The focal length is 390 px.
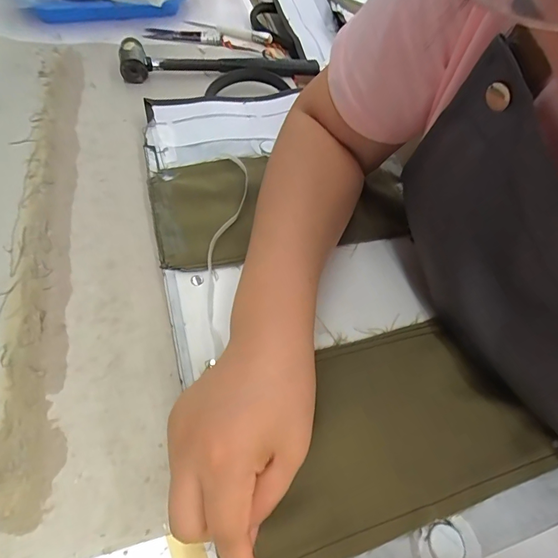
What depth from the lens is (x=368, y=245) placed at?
349mm

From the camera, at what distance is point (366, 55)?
26.1cm

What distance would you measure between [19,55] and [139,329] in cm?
40.4

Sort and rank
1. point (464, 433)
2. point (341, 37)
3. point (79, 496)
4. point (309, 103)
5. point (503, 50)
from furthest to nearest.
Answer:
point (309, 103) → point (341, 37) → point (464, 433) → point (79, 496) → point (503, 50)

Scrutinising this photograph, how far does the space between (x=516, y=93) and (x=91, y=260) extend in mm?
308

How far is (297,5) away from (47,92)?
387 mm

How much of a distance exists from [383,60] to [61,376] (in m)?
0.300

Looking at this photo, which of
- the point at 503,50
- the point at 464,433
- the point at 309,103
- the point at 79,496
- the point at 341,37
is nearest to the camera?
the point at 503,50

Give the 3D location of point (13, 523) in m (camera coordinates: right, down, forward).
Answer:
(-0.147, 0.135, 0.213)

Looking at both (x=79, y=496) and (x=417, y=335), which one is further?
(x=417, y=335)

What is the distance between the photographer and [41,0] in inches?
18.62

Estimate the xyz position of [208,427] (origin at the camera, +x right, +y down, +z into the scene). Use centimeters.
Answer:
(-3.3, 7.1, 18.3)

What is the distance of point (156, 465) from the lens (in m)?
0.236

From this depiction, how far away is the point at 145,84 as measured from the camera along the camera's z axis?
454mm

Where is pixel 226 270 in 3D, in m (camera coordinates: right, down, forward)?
(-0.043, -0.007, 0.318)

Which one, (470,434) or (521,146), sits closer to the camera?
(521,146)

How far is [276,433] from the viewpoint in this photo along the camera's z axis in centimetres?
19.0

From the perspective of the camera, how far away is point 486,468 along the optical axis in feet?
0.810

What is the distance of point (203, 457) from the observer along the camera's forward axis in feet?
0.580

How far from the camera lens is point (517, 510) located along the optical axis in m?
0.234

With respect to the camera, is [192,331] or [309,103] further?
[309,103]

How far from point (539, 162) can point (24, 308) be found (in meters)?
0.335

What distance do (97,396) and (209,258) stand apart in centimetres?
13.0
